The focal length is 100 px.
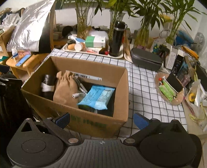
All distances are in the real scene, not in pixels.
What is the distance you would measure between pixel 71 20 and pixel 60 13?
23.2 centimetres

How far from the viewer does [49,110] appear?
20.5 cm

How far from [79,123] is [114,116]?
0.091 m

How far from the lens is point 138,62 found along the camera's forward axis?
536 mm

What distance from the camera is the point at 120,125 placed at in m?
0.186

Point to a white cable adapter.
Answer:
[77, 95]

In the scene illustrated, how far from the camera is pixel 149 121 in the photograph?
89 mm

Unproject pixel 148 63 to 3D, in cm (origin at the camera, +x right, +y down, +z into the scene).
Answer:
(27.6, -15.8, 51.6)

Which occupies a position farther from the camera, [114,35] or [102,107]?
[114,35]

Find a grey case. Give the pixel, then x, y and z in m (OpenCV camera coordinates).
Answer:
[146, 60], at (0.258, -0.171, 0.510)

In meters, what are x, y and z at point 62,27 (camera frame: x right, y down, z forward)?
(-0.489, -0.779, 0.965)

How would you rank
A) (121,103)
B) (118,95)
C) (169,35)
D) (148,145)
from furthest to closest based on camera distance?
(169,35) → (118,95) → (121,103) → (148,145)

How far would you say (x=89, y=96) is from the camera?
0.282 meters

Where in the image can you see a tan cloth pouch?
(64, 88)

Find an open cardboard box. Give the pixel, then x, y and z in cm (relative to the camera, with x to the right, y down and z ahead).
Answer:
(84, 123), at (-4.1, 7.6, 21.5)

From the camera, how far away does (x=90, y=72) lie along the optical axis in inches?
11.99

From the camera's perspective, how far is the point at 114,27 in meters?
0.475

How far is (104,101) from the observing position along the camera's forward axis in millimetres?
250

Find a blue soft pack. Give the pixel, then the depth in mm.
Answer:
[97, 97], 273 mm

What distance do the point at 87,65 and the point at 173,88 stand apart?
0.470m

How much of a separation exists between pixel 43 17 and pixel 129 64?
0.783m

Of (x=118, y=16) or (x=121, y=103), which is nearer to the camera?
(x=121, y=103)
